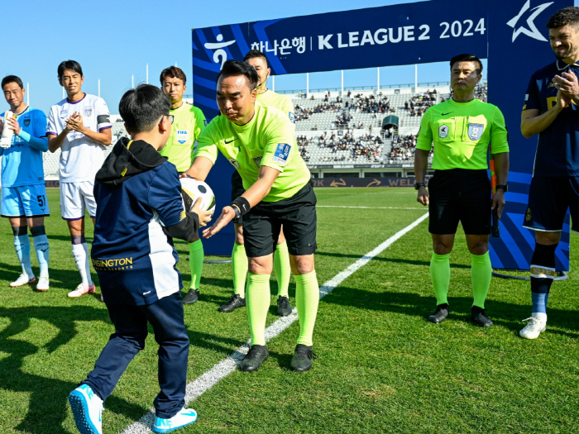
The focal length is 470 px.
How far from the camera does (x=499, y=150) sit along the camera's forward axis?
13.7 feet

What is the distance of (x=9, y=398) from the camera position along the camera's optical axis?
2697 millimetres

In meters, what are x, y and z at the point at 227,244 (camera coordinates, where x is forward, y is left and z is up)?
(7.52, 0.98, -0.43)

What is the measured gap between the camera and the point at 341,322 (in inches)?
163

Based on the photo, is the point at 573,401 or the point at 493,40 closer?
the point at 573,401

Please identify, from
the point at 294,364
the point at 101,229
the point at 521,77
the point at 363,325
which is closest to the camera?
the point at 101,229

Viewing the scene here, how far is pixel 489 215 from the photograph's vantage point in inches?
160

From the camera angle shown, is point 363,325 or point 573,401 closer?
point 573,401

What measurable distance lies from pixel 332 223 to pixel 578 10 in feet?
31.6

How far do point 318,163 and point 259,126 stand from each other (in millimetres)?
49480

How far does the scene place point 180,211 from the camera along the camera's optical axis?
2.23 m

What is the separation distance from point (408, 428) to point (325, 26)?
581cm

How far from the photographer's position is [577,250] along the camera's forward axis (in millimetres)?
8062

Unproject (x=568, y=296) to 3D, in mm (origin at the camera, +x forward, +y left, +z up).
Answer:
(4980, -2943, -837)

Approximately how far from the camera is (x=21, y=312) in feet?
14.7

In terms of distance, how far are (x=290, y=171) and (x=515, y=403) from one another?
6.39 feet

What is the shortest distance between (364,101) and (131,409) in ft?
189

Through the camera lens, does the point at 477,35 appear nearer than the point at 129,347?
No

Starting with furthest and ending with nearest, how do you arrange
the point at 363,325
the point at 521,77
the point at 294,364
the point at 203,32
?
the point at 203,32 > the point at 521,77 > the point at 363,325 > the point at 294,364

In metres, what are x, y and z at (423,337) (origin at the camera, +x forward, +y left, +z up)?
(3.74, -1.07, -0.96)

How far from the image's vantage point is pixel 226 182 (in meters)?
7.32

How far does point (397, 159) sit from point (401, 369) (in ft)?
157

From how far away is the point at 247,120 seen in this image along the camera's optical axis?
10.2 ft
